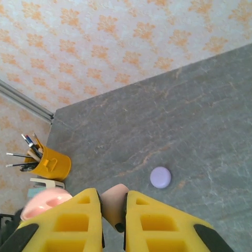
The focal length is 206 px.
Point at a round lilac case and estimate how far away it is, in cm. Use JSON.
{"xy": [160, 178], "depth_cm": 46.4}
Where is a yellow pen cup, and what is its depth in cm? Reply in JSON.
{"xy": [53, 164], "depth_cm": 62.2}
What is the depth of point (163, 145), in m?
0.52
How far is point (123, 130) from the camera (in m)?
0.62
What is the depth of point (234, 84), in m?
0.49
